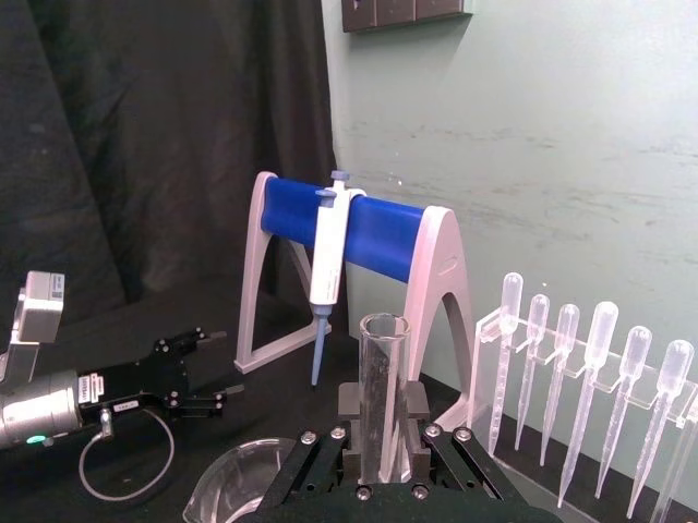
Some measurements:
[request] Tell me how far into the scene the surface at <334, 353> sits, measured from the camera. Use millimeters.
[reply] 660
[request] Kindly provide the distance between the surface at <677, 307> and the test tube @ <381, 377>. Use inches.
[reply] 26.3
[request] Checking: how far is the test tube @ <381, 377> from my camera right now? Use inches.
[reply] 5.6
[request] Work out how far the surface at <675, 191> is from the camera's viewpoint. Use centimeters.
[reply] 57.0
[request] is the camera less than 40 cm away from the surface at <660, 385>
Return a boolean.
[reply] True
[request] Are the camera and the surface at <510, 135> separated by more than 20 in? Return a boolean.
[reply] True
